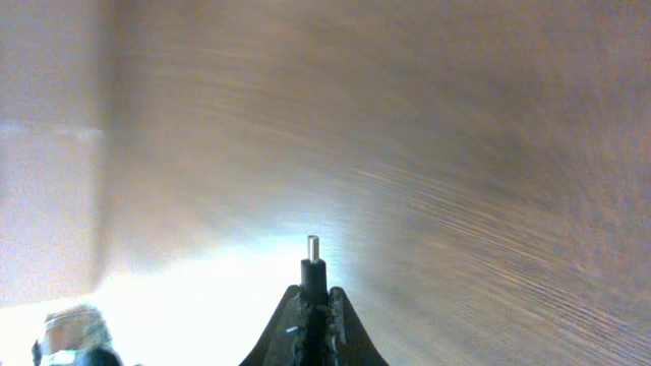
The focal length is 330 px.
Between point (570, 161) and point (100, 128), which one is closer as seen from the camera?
point (570, 161)

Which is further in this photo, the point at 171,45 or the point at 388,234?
the point at 171,45

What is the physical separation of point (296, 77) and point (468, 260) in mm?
147

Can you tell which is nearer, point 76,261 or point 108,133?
point 108,133

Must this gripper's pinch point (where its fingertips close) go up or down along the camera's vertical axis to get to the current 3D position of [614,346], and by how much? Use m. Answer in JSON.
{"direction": "down", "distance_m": 0.019}

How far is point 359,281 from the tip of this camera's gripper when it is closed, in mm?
90

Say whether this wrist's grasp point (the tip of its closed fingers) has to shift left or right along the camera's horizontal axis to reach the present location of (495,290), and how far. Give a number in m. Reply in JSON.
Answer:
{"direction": "right", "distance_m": 0.070}

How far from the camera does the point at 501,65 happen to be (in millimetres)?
127

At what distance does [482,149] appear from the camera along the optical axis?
0.438 feet

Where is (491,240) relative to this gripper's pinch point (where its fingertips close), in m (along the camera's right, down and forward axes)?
(0.068, -0.011, 0.037)

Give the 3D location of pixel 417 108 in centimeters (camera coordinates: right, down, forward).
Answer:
(4.4, -3.4, 15.3)

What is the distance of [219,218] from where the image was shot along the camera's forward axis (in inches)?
11.39

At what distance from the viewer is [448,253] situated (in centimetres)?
14.5

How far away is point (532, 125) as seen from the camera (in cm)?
12.1

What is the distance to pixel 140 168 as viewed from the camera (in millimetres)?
438

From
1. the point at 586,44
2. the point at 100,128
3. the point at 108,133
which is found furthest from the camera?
the point at 100,128

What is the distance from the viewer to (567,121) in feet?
0.37

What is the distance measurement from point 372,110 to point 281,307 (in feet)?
0.39

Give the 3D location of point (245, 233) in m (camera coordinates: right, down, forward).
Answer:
(-0.061, 0.041, 0.260)

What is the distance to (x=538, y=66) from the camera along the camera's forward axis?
11.9cm

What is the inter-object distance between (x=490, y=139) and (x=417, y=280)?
7.2cm

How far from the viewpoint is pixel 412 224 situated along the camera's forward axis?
0.515ft

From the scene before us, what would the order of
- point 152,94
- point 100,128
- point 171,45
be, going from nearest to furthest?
1. point 171,45
2. point 152,94
3. point 100,128

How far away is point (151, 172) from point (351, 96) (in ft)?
1.07

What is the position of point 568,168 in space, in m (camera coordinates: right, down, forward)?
(0.085, -0.005, 0.114)

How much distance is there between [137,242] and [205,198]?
22.3 cm

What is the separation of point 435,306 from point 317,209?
0.279 feet
